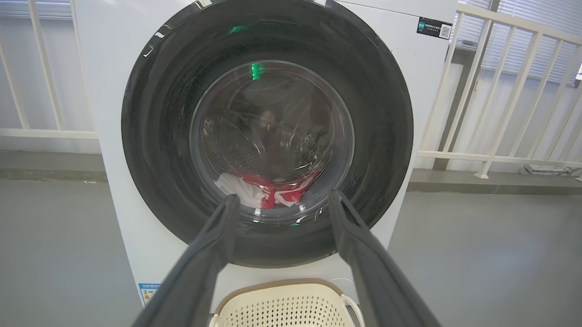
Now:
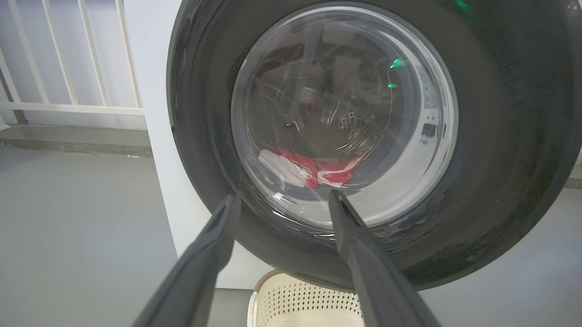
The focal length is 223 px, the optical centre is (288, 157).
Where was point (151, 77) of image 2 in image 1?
[109, 108]
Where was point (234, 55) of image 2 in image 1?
[190, 88]
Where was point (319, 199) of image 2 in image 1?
[277, 217]
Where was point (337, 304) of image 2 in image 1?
[300, 319]
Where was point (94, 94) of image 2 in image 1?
[48, 119]
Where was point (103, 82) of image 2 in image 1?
[59, 106]
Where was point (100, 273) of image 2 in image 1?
[51, 309]
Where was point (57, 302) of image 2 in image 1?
out of view
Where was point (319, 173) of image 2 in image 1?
[276, 193]
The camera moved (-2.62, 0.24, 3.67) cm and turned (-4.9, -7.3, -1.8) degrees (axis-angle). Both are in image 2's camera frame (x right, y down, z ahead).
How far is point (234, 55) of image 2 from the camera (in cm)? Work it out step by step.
Match in image 1: (190, 88)
Lens distortion: small
With the camera's turn undone = (190, 88) rotated by (4.9, 7.3, 1.8) degrees = (222, 68)
Shift in y = 68 − 55 = 13 px
Pixels from centre = 68 − 157 = -89 px
Depth = (focal length × move down − pixels from centre × move ahead) / shift = (223 × 0.24 − (-89) × 3.67) / 13 = (53.52 − (-326.63)) / 13 = 380.15 / 13 = 29.2 cm
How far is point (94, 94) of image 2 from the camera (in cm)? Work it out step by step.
Match in image 1: (48, 119)
Lens distortion: too large to triangulate
Estimated depth ≈ 105.4 cm
